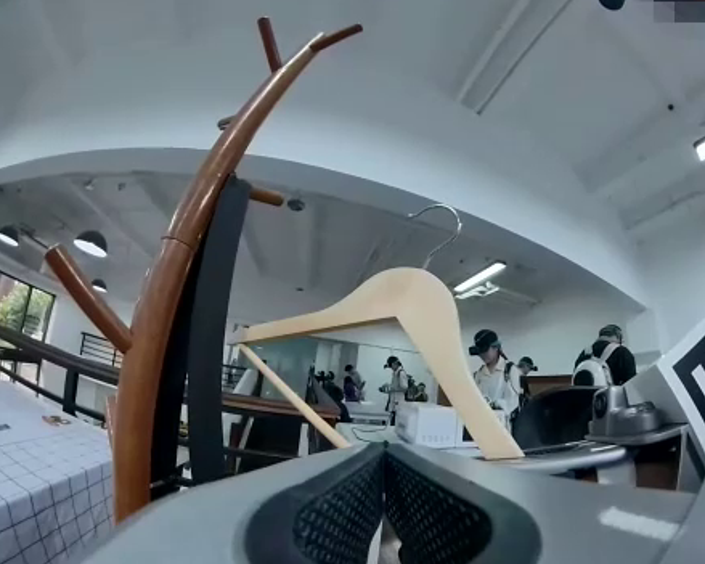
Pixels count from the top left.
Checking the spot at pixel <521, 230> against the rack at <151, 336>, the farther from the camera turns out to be the spot at pixel <521, 230>.
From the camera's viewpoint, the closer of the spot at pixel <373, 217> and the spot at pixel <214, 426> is the spot at pixel <214, 426>.
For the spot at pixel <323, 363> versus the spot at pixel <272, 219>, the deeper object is the spot at pixel <323, 363>.
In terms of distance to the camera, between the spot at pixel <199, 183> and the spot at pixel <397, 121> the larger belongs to the spot at pixel <397, 121>.
